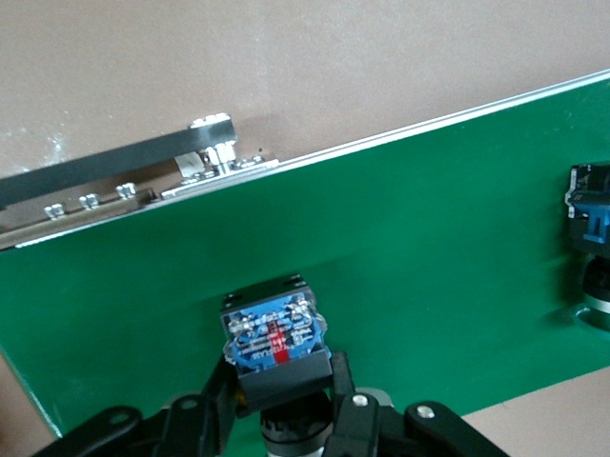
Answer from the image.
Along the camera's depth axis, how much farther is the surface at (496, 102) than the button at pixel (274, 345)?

8.6 centimetres

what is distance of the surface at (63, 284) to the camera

14.6 centimetres

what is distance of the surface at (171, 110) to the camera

19.7 centimetres

